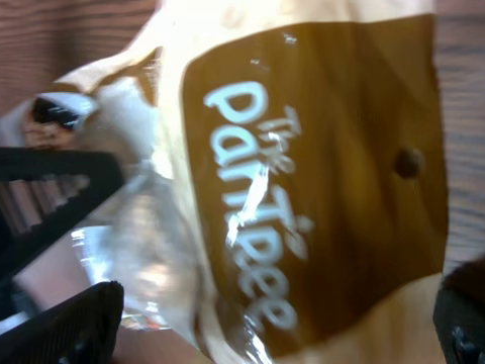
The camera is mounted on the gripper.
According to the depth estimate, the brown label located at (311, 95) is 0.089 m from the camera.
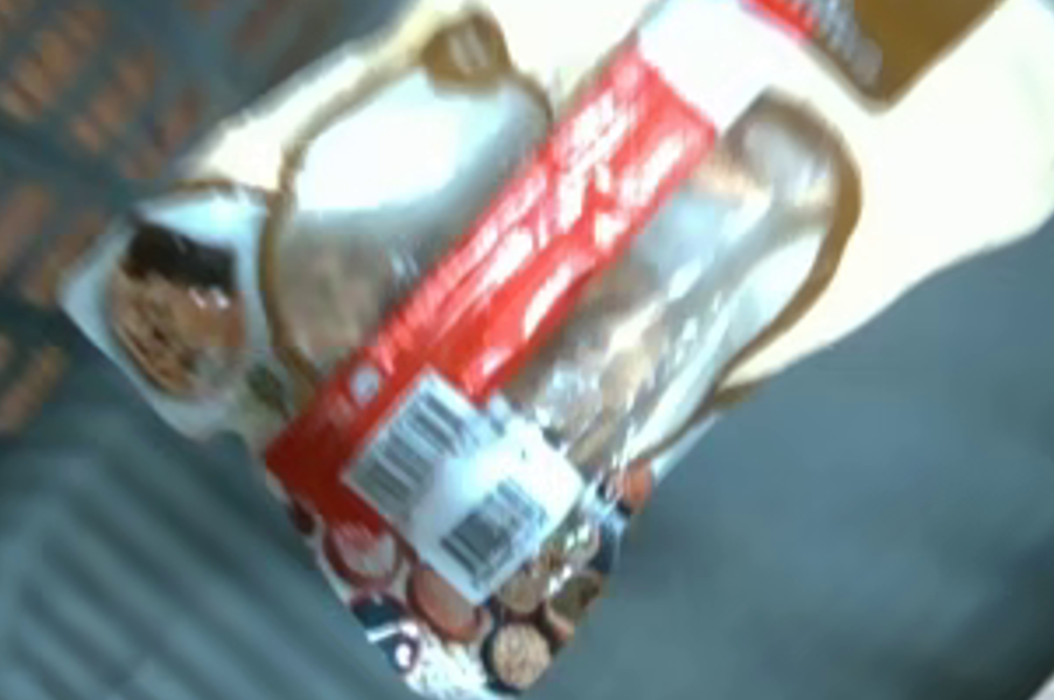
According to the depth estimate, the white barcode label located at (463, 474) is 0.256 m from the camera.
